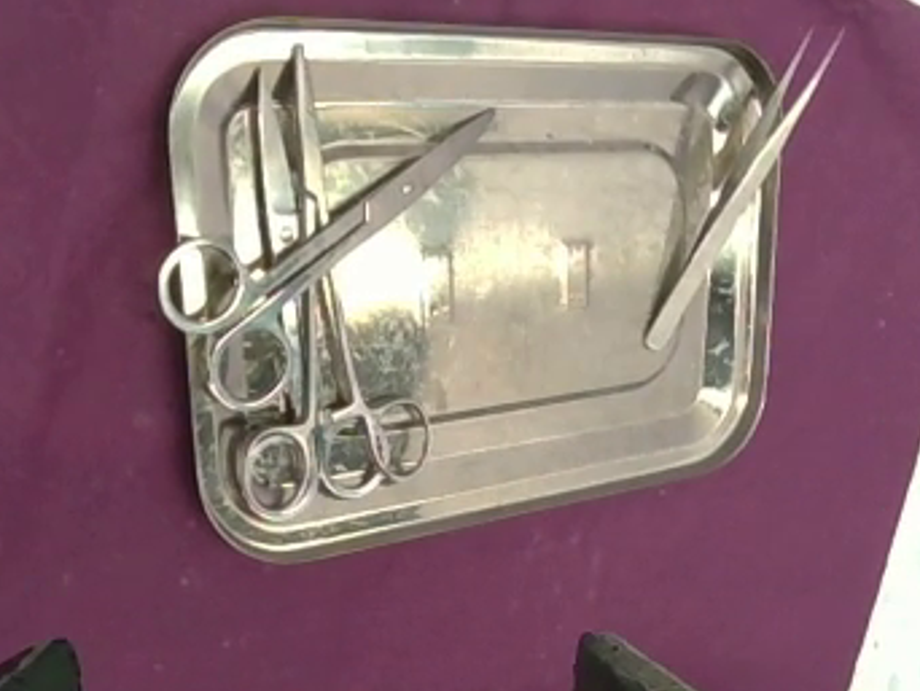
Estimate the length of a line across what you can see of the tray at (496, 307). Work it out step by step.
Physical size ≈ 16.6 cm
Edges: (463, 31), (503, 513)
Size in the image = √((503 − 463)² + (513 − 31)²) = 484 px
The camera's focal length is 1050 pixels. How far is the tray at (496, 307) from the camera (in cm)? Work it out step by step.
Distance from the camera = focal length × physical size ÷ size in the image = 1050 × 16.6 ÷ 484 = 36.0 cm
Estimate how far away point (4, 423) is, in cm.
29.7
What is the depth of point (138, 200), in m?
0.302
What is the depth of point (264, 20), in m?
0.302
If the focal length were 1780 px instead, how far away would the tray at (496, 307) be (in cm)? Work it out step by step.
Distance from the camera = focal length × physical size ÷ size in the image = 1780 × 16.6 ÷ 484 = 61.0 cm
